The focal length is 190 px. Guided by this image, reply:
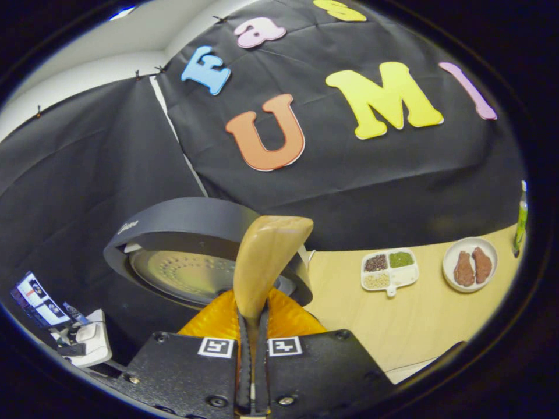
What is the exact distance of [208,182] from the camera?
79.4 cm

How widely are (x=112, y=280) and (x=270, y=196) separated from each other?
39.40 inches

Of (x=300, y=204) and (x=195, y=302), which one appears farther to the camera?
(x=300, y=204)

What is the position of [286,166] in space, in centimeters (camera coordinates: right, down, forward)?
(2.8, -18.2, 67.6)

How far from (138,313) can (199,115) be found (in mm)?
1292

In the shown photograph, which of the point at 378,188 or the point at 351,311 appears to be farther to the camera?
the point at 378,188

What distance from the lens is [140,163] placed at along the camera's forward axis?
0.790 metres

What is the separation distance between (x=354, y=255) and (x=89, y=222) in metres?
1.238

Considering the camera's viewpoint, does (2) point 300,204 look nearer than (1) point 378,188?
No

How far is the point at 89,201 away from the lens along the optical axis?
0.594 m

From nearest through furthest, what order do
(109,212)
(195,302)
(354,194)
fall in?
(195,302) < (354,194) < (109,212)

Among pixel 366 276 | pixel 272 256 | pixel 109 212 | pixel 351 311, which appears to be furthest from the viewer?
pixel 109 212

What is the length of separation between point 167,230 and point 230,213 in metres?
0.040

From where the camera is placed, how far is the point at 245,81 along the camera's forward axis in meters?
0.569

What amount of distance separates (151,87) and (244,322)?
1.262 metres

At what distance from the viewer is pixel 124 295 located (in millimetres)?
669

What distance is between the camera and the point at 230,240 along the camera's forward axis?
0.096 metres

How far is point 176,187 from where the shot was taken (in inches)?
32.32

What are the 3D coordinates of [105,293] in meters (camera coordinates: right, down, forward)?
(-0.938, 0.536, 0.578)

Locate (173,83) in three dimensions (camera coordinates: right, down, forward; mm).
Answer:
(-484, -730, 607)

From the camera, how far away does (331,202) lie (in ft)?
2.153

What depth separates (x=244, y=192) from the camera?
0.759 meters

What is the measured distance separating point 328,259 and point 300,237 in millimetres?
554
